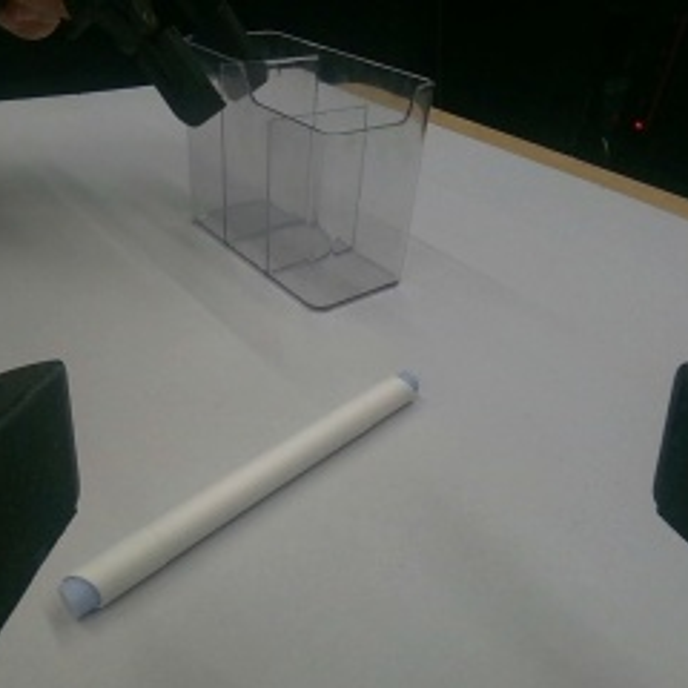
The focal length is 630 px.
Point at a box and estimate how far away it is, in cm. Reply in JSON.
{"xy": [319, 164], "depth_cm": 26.1}
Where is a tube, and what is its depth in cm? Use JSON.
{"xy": [242, 485], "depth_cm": 19.8}
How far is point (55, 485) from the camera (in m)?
0.09
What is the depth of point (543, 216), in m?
0.41
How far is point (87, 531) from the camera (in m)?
0.19
